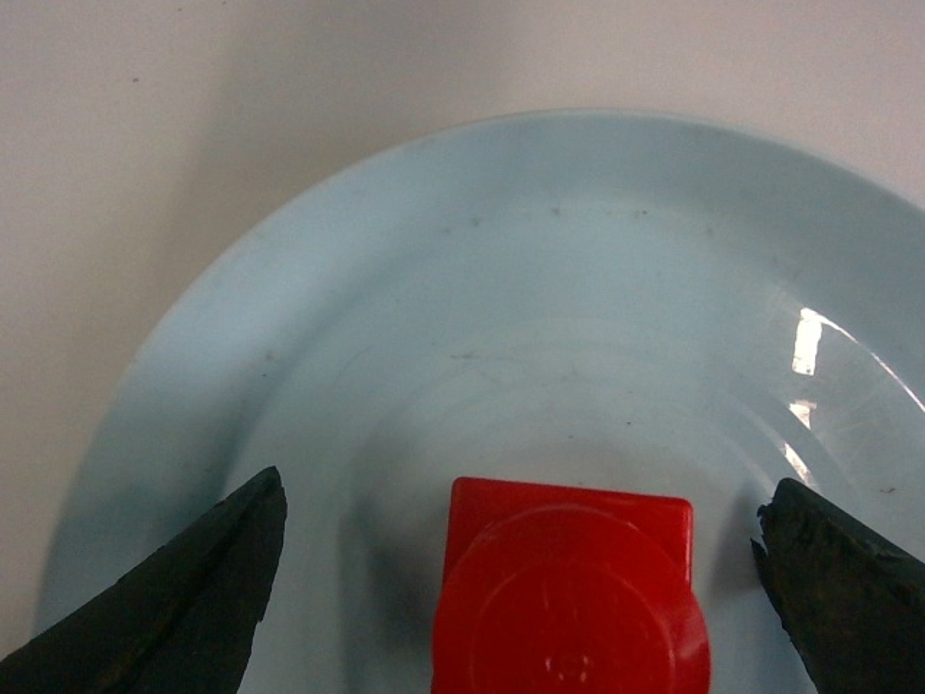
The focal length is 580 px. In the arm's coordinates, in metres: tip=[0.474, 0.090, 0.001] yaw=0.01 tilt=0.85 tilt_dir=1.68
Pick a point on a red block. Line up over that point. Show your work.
Red block: pixel (571, 593)
Going straight down, the gripper lands at: (527, 488)
Error right in the picture ≈ 0.007 m
Error up in the picture ≈ -0.015 m
Picture right, in the arm's axes = (cos(yaw), sin(yaw)) = (cos(0.01), sin(0.01)) = (1.000, 0.010)
Picture up, in the arm's axes = (-sin(yaw), cos(yaw)) = (-0.010, 1.000)
Move = error right · picture right + error up · picture up = 0.007 · (1.000, 0.010) + (-0.015) · (-0.010, 1.000) = (0.007, -0.015) m
New position = tip + move = (0.474, 0.090) + (0.007, -0.015) = (0.481, 0.075) m
Distance to move = √(0.007² + (-0.015)²) = 0.017 m
Lined up before moving (within 0.02 m)? 0.017 < 0.02, so yes
